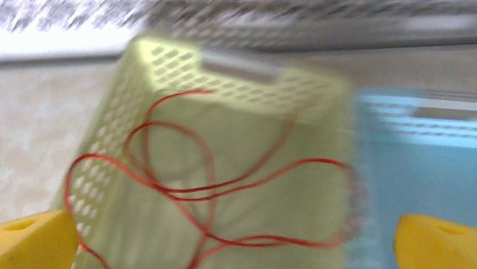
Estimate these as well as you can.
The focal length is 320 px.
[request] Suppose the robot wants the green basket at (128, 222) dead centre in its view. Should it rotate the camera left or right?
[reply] Left
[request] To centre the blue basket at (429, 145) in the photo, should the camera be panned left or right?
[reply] Right
